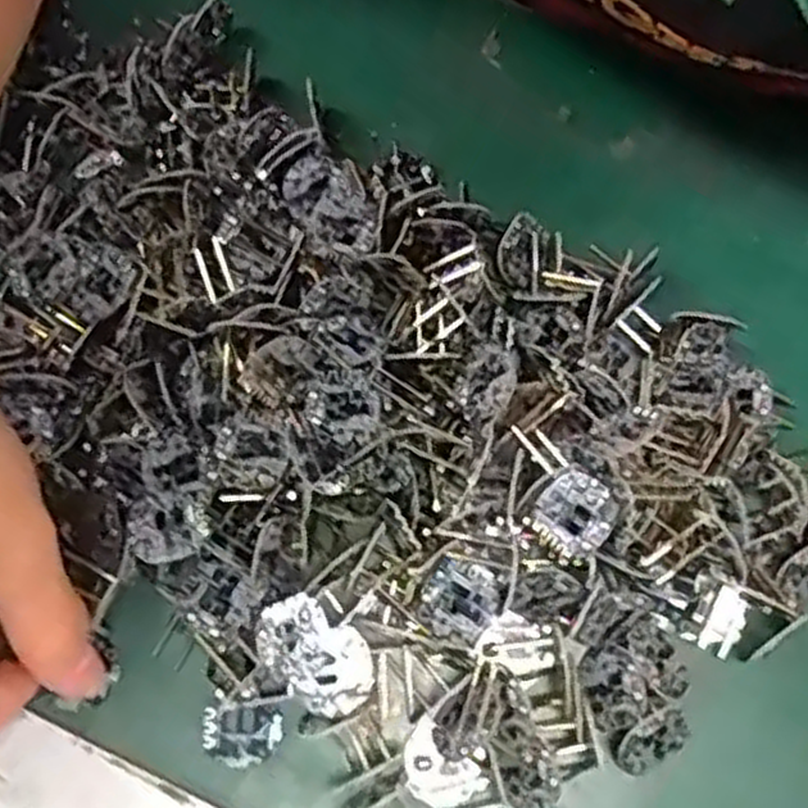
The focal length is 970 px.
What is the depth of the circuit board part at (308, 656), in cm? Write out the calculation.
Edge pixels: (268, 605), (360, 706)
True size ≈ 4.0 cm
Size in pixels = √((360 − 268)² + (706 − 605)²) = 137 px
Depth = focal length × true size ÷ size in pixels = 970 × 4.0 ÷ 137 = 28.3 cm
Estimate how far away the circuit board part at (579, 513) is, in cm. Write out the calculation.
Edge pixels: (600, 480), (546, 544)
True size ≈ 2.5 cm
Size in pixels = √((600 − 546)² + (544 − 480)²) = 84 px
Depth = focal length × true size ÷ size in pixels = 970 × 2.5 ÷ 84 = 28.9 cm
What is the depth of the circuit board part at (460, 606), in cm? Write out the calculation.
Edge pixels: (486, 567), (435, 631)
True size ≈ 2.4 cm
Size in pixels = √((486 − 435)² + (631 − 567)²) = 82 px
Depth = focal length × true size ÷ size in pixels = 970 × 2.4 ÷ 82 = 28.4 cm
